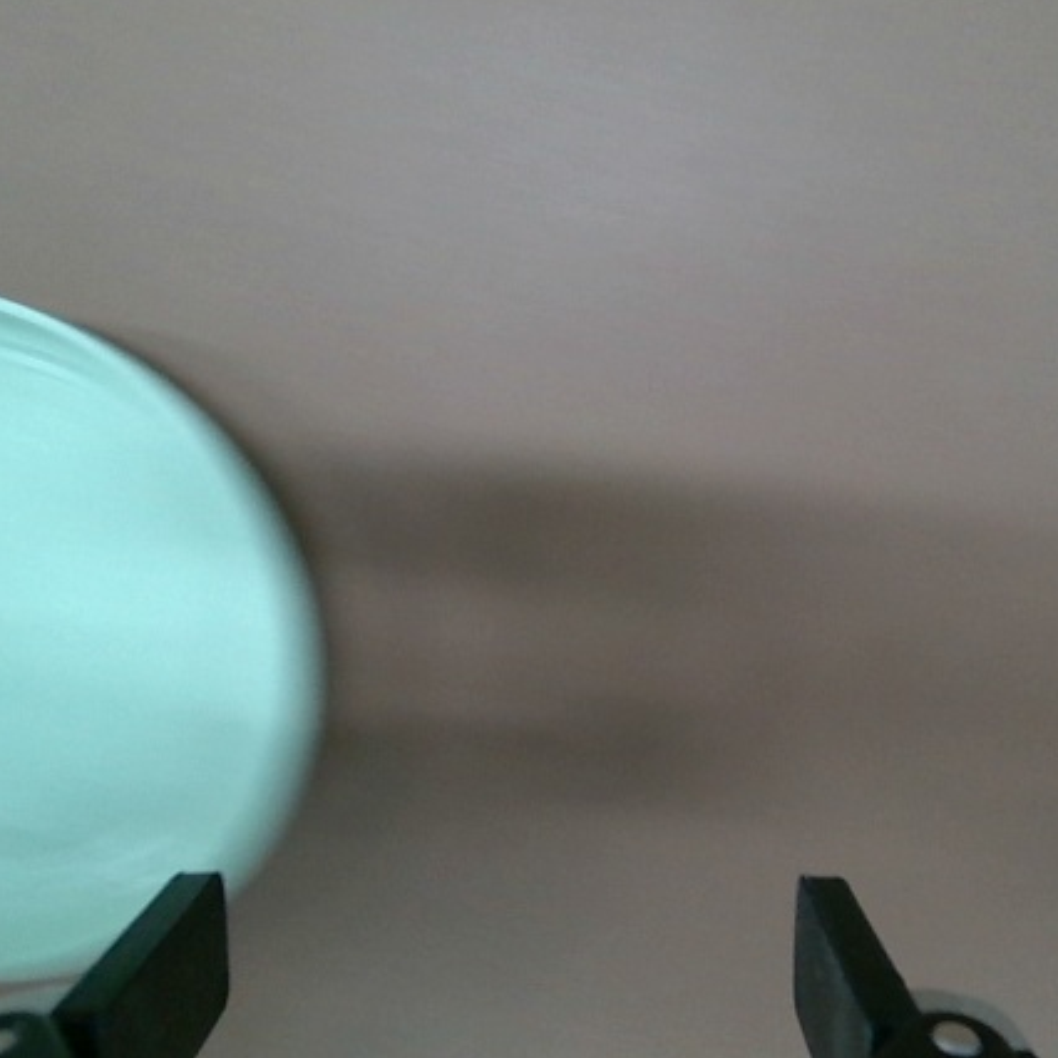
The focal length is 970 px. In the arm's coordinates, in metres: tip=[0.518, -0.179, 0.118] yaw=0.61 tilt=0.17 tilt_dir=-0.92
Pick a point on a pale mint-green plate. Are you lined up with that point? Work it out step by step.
Pale mint-green plate: pixel (50, 651)
Spot straight below the gripper: (535, 634)
Error right in the picture ≈ -0.143 m
Error up in the picture ≈ -0.001 m
Picture right, in the arm's axes = (cos(yaw), sin(yaw)) = (cos(0.61), sin(0.61)) = (0.820, 0.573)
Picture up, in the arm's axes = (-sin(yaw), cos(yaw)) = (-0.573, 0.820)
Move = error right × picture right + error up × picture up = -0.143 × (0.820, 0.573) + (-0.001) × (-0.573, 0.820) = (-0.117, -0.083) m
Target = tip + move = (0.518, -0.179) + (-0.117, -0.083) = (0.401, -0.262) m
Distance to move = √((-0.117)² + (-0.083)²) = 0.143 m
Lined up (within 0.02 m)? 0.143 ≥ 0.02, so no
